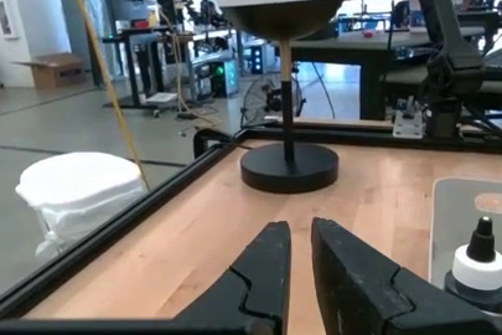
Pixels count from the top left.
Is the bottle at pixel (475, 277) further left than the gripper is?
Answer: no
What's the approach-axis offset to the bottle at pixel (475, 277) from the fingertips?
Answer: 99mm
